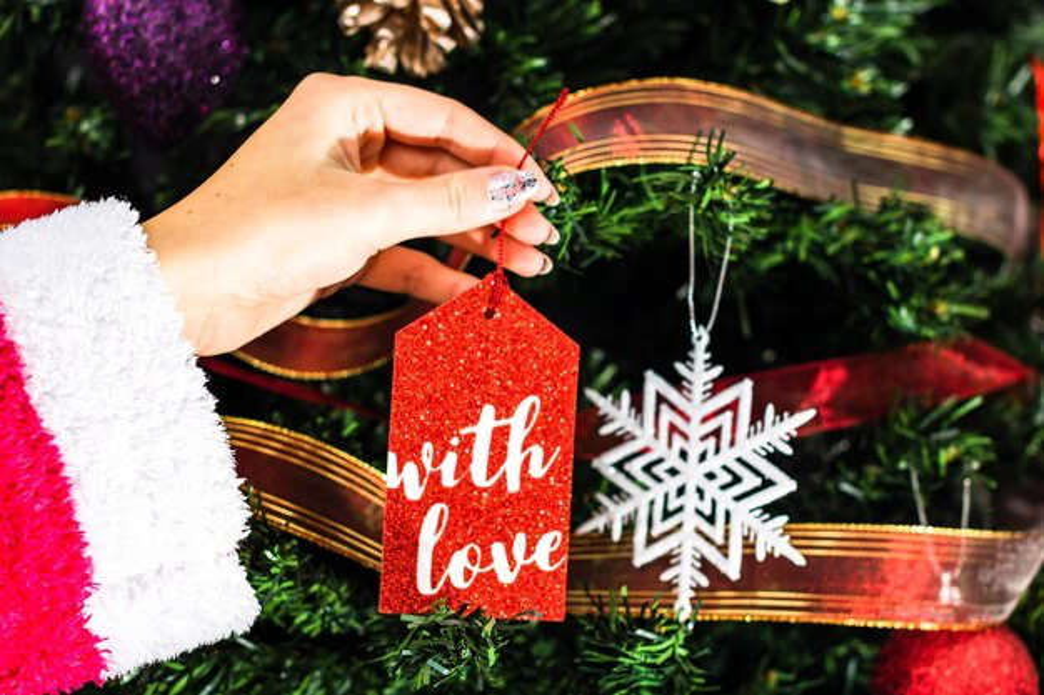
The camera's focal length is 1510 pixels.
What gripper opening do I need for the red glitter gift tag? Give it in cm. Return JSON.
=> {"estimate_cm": 6.2}
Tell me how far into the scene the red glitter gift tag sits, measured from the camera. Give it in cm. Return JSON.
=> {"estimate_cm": 51.9}
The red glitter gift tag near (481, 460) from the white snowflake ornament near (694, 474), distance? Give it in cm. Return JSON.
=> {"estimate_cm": 8.4}
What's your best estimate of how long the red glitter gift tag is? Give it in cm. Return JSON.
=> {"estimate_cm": 11.5}
